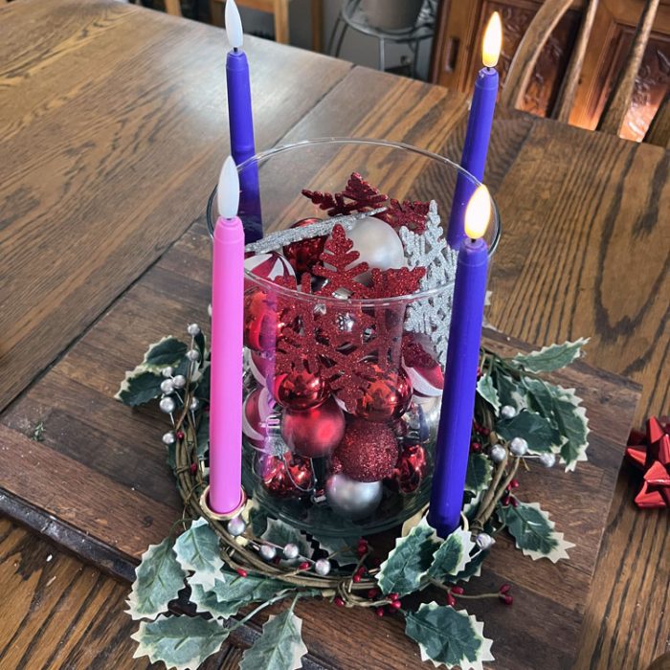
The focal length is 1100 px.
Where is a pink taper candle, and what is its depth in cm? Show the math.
Position in the image: (227, 349)
Opposite edges: (224, 513), (230, 157)
Span in pixels = √((230 - 224)² + (513 - 157)²) = 356 px
Physical span ≈ 22.5 cm
Depth = focal length · physical span / span in pixels = 1100 · 22.5 / 356 = 69.5 cm
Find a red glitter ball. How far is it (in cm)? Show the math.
Position in the image: (368, 451)
Opposite edges: (351, 421), (383, 479)
Span in pixels = √((383 - 351)² + (479 - 421)²) = 66 px
Physical span ≈ 4.9 cm
Depth = focal length · physical span / span in pixels = 1100 · 4.9 / 66 = 81.7 cm
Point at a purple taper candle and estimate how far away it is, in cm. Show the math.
Position in the image: (459, 369)
Opposite edges: (442, 536), (482, 186)
Span in pixels = √((482 - 442)² + (536 - 186)²) = 352 px
Physical span ≈ 22.9 cm
Depth = focal length · physical span / span in pixels = 1100 · 22.9 / 352 = 71.6 cm
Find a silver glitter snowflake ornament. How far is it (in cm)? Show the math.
Position in the image: (435, 277)
Opposite edges: (431, 202), (442, 363)
Span in pixels = √((442 - 431)² + (363 - 202)²) = 161 px
Physical span ≈ 12.0 cm
Depth = focal length · physical span / span in pixels = 1100 · 12.0 / 161 = 82.0 cm
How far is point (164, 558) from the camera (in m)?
0.838
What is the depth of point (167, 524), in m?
0.888
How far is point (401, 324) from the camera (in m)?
0.752
